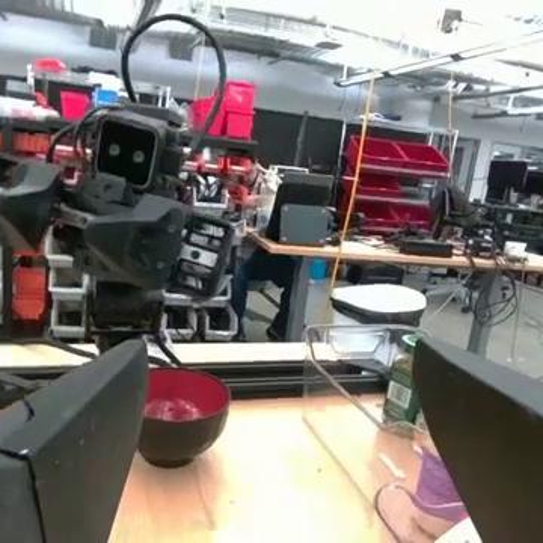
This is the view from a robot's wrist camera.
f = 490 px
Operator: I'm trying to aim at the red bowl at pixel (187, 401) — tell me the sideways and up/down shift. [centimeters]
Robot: 5.8 left; 25.3 down
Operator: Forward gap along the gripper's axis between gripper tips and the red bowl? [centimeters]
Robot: 34.1
